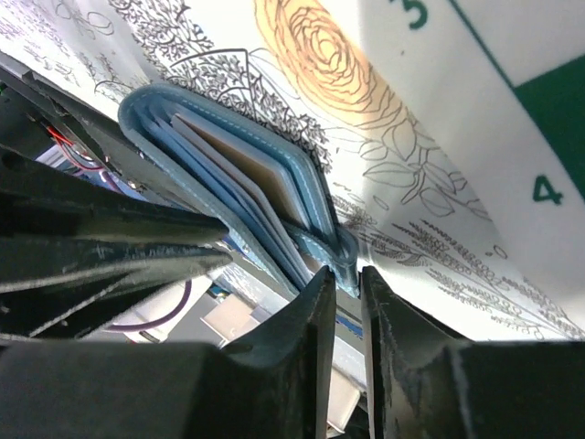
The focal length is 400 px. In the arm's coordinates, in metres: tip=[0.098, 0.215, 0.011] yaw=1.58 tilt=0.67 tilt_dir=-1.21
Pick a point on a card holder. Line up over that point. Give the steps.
Card holder: at (325, 242)
Where the gripper would land: (348, 272)
Error right in the image ≈ -0.010 m
Error up in the image ≈ 0.012 m
Image right, in the arm's axes = (cos(yaw), sin(yaw)) = (cos(1.58), sin(1.58)) = (-0.009, 1.000)
Image up, in the arm's axes = (-sin(yaw), cos(yaw)) = (-1.000, -0.009)
Move = error right · image right + error up · image up = -0.010 · (-0.009, 1.000) + 0.012 · (-1.000, -0.009) = (-0.012, -0.010) m
Target = tip + move = (0.098, 0.215) + (-0.012, -0.010) = (0.086, 0.205) m
Distance to move = √((-0.012)² + (-0.010)²) = 0.016 m
Already lined up (within 0.02 m)? 0.016 < 0.02, so yes
